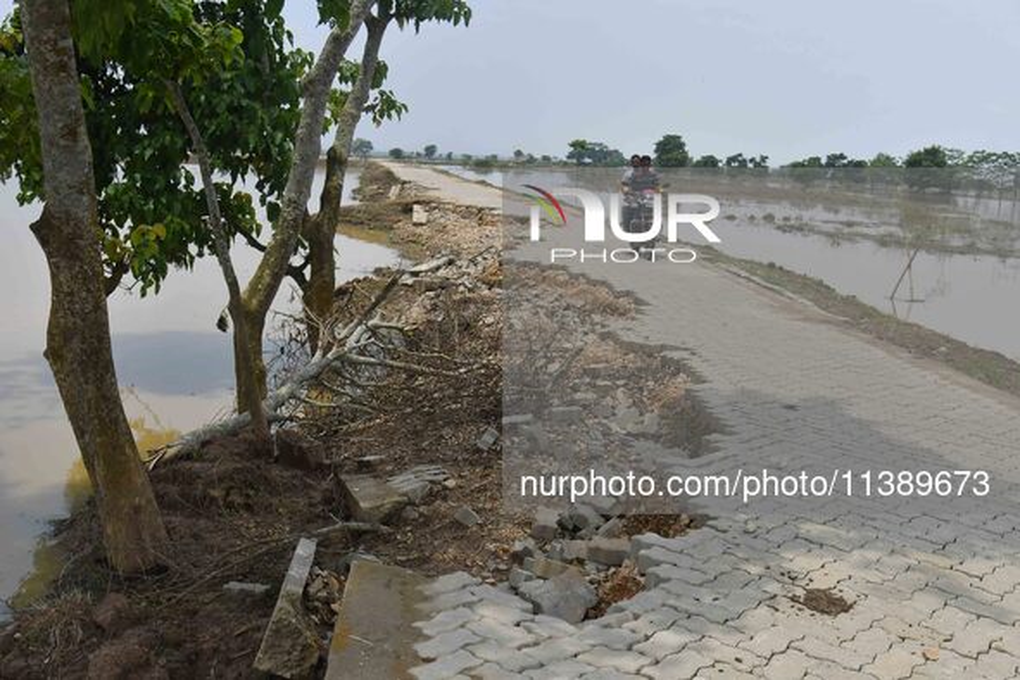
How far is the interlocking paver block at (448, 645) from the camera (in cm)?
348.8
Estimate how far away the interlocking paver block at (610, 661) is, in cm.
340.0
